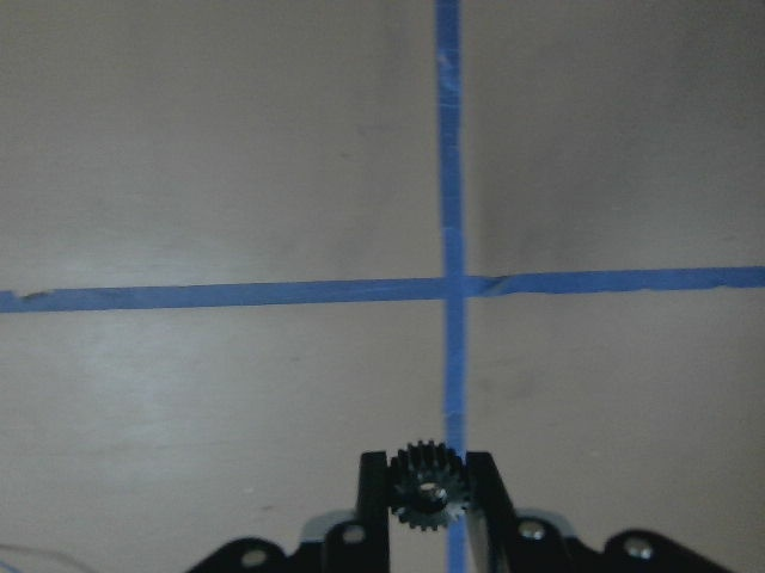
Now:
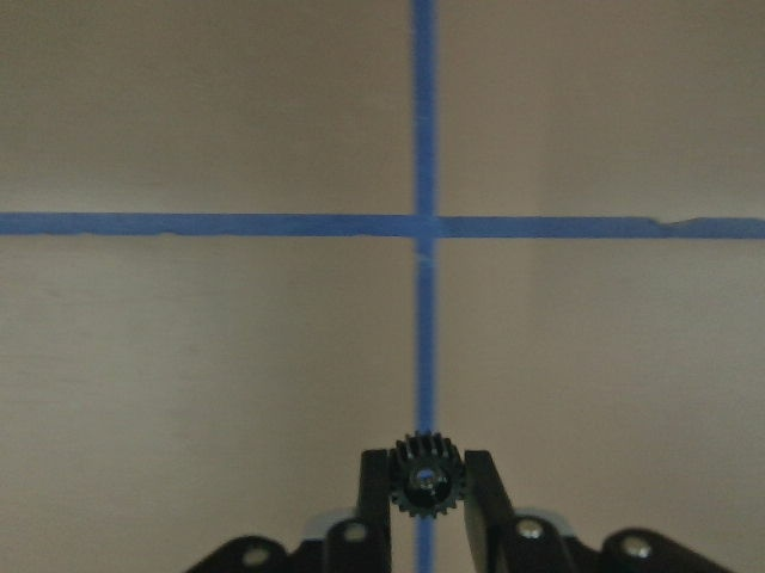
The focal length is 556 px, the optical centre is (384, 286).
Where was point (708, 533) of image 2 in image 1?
out of view
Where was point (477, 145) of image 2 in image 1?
out of view
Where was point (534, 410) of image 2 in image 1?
out of view
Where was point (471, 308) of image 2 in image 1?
out of view
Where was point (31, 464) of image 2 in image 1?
hidden
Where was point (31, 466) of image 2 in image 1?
hidden
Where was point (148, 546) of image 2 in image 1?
out of view
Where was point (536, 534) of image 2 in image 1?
on the gripper
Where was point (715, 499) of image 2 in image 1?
out of view
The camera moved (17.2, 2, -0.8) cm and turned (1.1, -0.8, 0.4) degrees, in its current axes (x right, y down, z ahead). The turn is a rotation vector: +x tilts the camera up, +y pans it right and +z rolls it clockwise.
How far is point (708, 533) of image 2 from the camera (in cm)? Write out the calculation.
Match in image 1: out of view, so can't triangulate
Depth ≈ 30.9 cm
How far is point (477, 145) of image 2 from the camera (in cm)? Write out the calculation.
Match in image 1: out of view, so can't triangulate
Depth ≈ 25.1 cm
